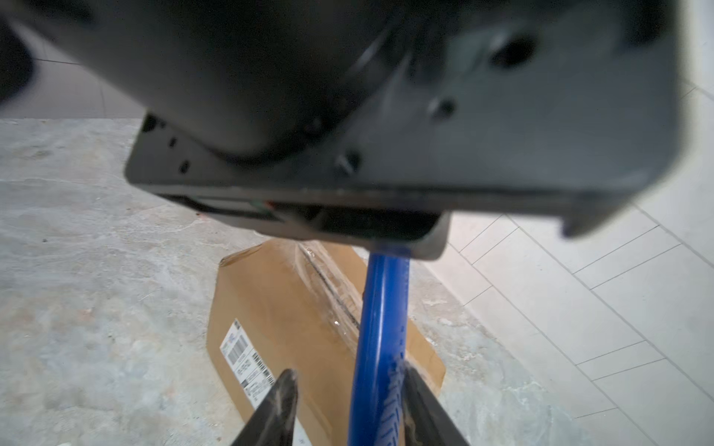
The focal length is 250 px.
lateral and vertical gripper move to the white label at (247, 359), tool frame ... 7.8cm left, then 9.1cm down
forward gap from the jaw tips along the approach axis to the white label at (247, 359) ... 8.6cm
